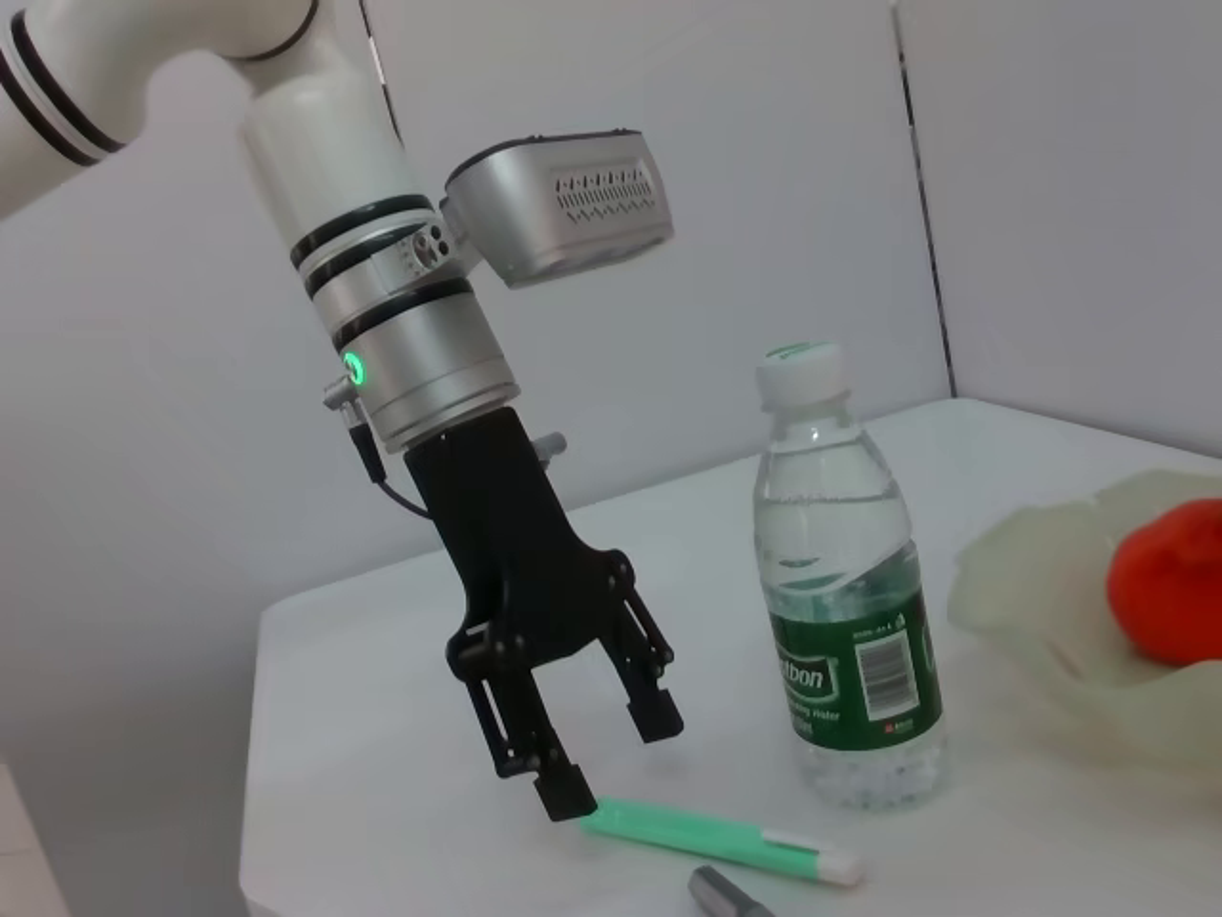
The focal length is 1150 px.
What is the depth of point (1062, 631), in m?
0.50
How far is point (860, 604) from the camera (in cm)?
42.0
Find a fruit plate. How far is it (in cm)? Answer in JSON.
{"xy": [1028, 591], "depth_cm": 50.7}
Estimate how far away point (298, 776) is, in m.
0.58
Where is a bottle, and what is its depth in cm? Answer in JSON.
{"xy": [833, 530], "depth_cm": 42.0}
